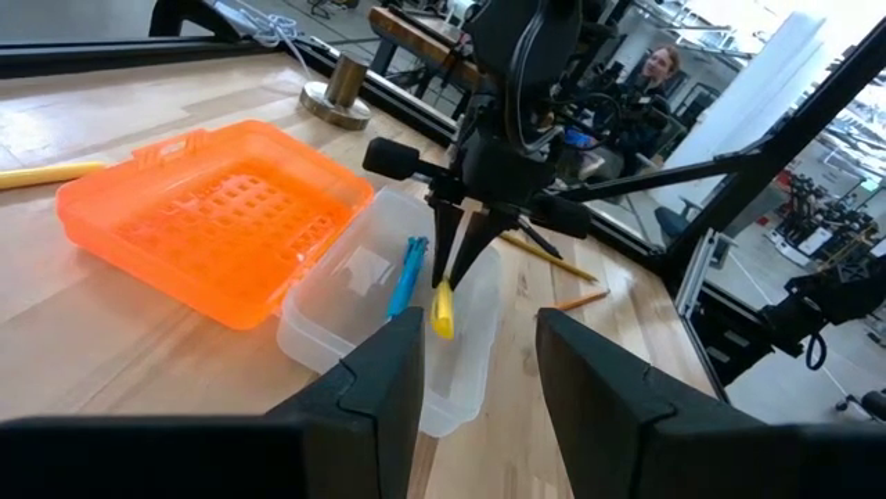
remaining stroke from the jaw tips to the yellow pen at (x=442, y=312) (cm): 19.8
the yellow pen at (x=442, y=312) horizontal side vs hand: left
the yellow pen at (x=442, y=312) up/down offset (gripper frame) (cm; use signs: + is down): 9.7
